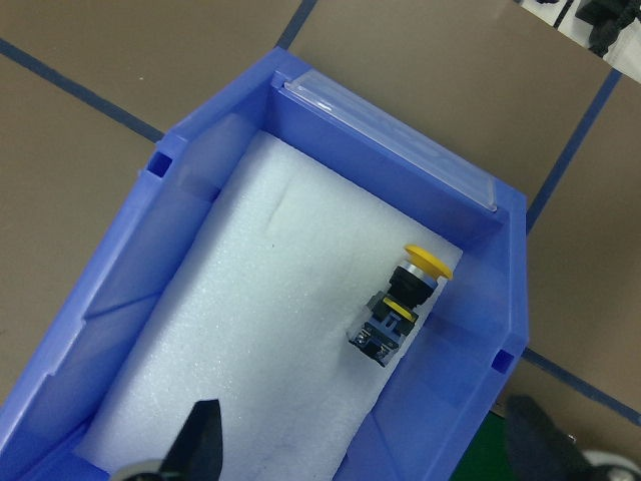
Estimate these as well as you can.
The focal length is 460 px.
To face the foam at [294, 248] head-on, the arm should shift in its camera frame up.
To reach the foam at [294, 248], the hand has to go left.
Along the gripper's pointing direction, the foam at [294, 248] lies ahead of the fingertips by 0.173 m.
